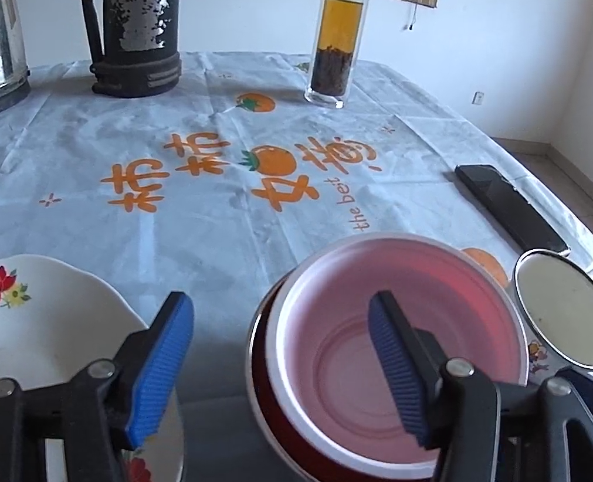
If I'm looking through this camera, how far away is the surface at (41, 22)? Round it.
Answer:
1.3 m.
What's the distance to the surface at (566, 91) from the camera position? Round it.
Answer:
2.2 m.
How much farther into the scene does the surface at (407, 14) lie than the surface at (53, 302)? Round it.
Answer:
1.5 m.
Checking: how far is the surface at (454, 9) from my camera right now? Round it.
Answer:
1.7 m.
is the surface at (497, 365) behind the surface at (156, 384) depth-wise
Write 1 for yes and 0 for no.
Answer:
1
